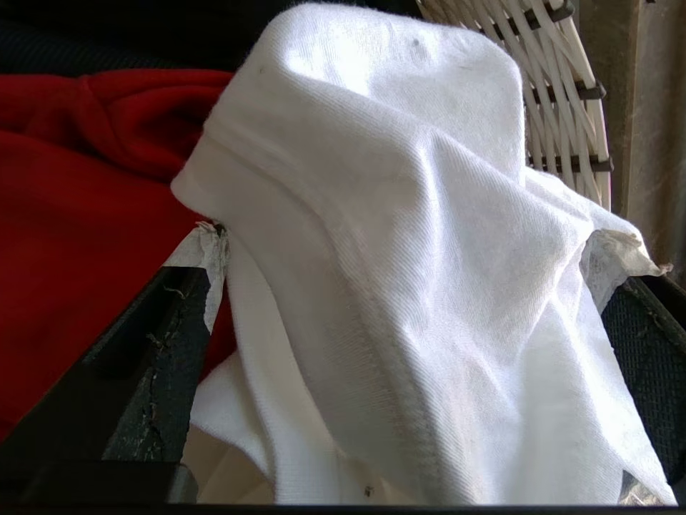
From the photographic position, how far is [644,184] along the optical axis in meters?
0.40

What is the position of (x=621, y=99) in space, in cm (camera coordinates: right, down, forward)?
(21.8, -12.4, 35.2)

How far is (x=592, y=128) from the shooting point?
0.22m

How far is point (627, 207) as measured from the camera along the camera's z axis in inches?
15.52

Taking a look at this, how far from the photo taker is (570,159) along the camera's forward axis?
0.753ft

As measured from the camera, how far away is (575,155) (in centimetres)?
22.9

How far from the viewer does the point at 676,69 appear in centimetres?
37.2

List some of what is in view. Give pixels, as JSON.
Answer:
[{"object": "red cloth", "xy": [19, 236]}]

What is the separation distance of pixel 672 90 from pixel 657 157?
5.6cm

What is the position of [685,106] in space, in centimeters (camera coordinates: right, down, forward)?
(29.8, -13.1, 38.7)

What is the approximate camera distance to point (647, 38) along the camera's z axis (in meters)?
0.34

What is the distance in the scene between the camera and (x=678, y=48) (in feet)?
1.20
